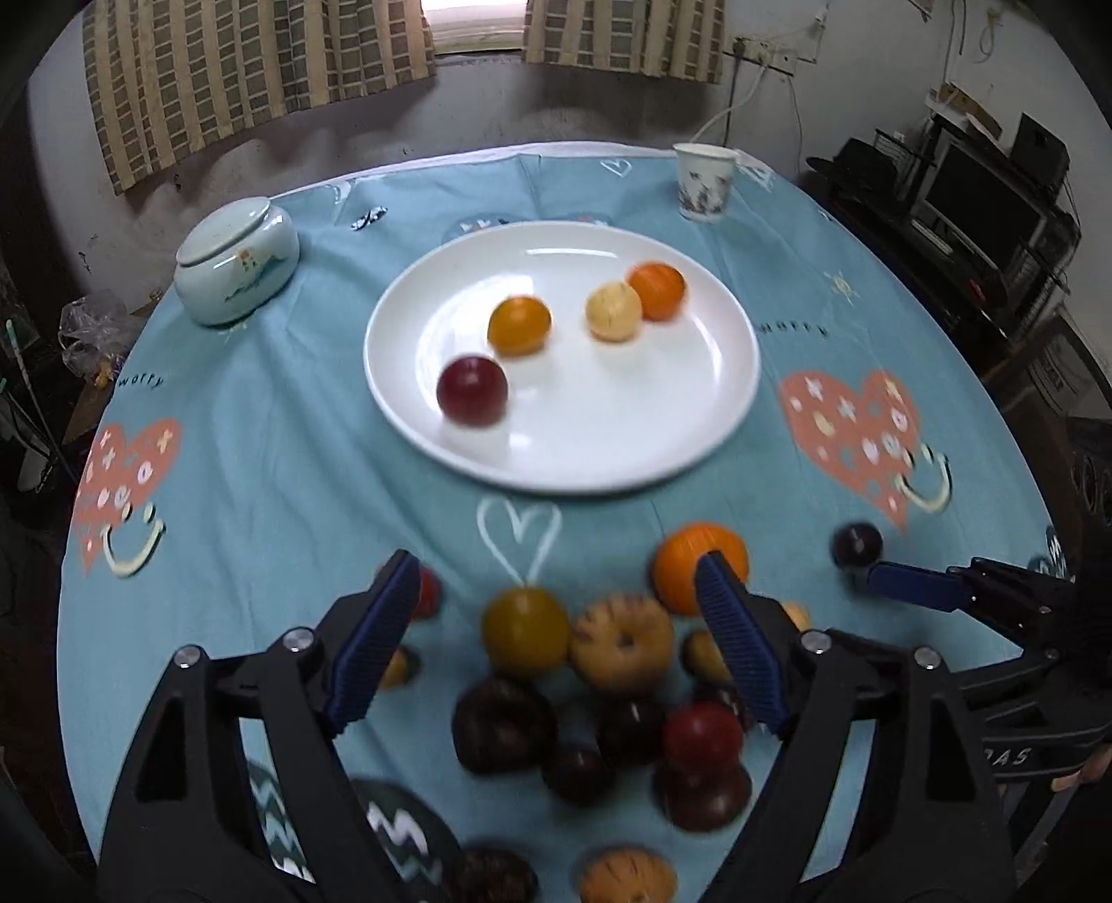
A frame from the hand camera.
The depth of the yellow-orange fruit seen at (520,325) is 25.0 cm.
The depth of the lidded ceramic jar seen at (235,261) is 26.0 cm.
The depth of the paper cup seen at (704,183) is 36.8 cm.
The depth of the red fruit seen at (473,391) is 21.6 cm.
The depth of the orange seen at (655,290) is 27.3 cm.
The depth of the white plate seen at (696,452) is 19.8 cm.
